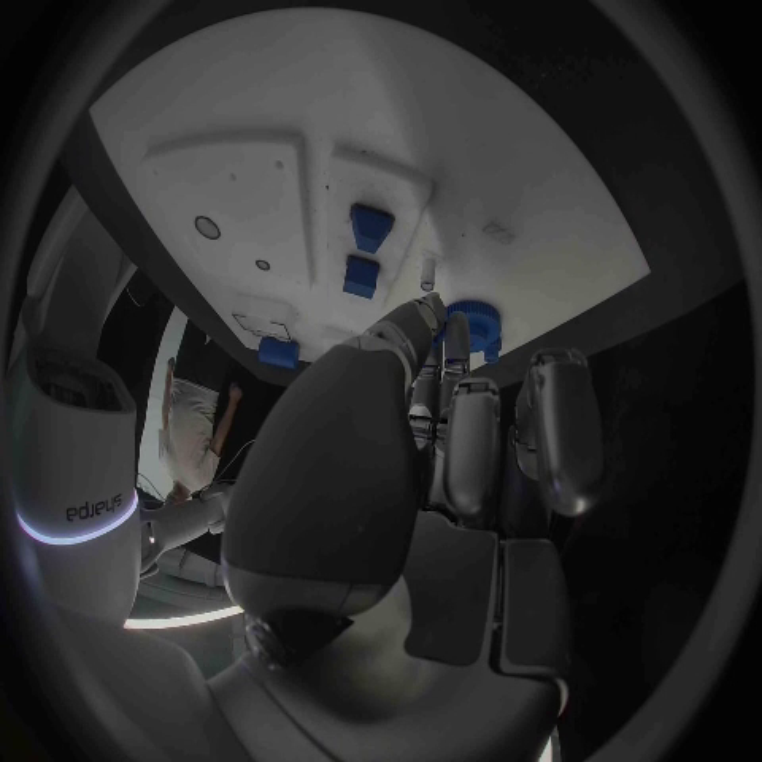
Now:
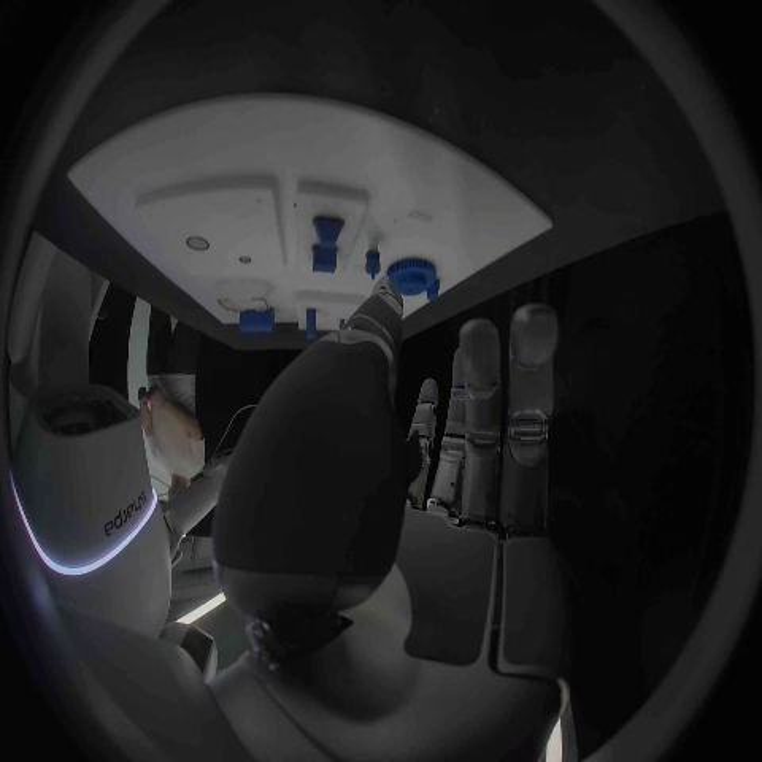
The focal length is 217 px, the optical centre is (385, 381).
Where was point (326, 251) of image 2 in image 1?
[363, 263]
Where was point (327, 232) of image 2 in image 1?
[368, 232]
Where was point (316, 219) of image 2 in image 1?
[355, 209]
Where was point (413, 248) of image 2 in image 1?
[480, 284]
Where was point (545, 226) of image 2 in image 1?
[638, 273]
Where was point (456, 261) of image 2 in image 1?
[528, 312]
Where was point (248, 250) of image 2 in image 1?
[266, 250]
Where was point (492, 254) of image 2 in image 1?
[572, 307]
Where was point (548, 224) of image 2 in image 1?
[643, 271]
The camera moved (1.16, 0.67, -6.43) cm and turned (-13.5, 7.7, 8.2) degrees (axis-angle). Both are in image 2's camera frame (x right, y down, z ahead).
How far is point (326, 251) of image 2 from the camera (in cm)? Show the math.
In image 1: (363, 263)
Lens distortion: too large to triangulate
Estimated depth ≈ 18.0 cm
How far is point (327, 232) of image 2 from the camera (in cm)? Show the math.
In image 1: (368, 232)
Lens distortion: too large to triangulate
Estimated depth ≈ 14.6 cm
